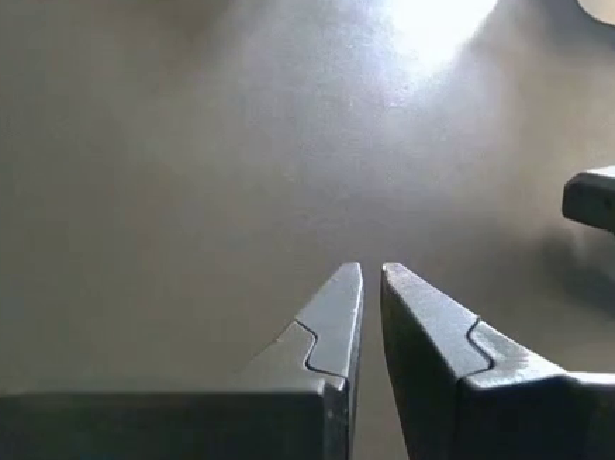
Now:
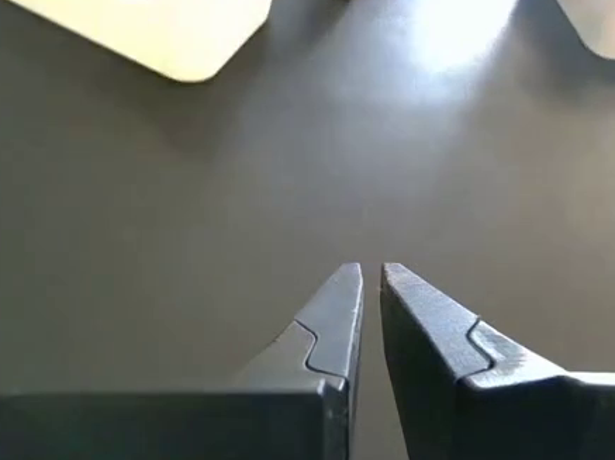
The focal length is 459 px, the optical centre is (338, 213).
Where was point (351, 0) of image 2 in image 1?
out of view
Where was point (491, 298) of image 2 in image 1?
[472, 198]
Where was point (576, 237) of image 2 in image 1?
[559, 161]
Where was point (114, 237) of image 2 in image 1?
[99, 86]
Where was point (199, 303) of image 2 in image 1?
[179, 155]
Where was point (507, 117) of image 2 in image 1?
[500, 53]
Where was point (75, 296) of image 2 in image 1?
[53, 130]
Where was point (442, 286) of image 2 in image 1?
[424, 180]
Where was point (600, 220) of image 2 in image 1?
[583, 151]
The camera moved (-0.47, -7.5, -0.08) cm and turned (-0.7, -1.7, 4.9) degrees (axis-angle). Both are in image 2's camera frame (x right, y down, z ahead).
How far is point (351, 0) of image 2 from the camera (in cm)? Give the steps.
In image 1: out of view, so can't triangulate
Depth ≈ 44.0 cm
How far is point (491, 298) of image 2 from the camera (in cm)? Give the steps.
In image 1: (472, 198)
Lens distortion: small
Without the rotation = (472, 198) rotated by (0.7, 1.7, -4.9) degrees = (485, 180)
Disparity in y = 180 - 298 = -118 px
Pixels from centre = 180 - 213 = -33 px
Depth = (focal length * move down - pixels from centre * move ahead) / disparity = (459 * (-7.5) - (-33) * (-0.08)) / (-118) = (-3442.5 - 2.64) / (-118) = -3445.14 / (-118) = 29.2 cm
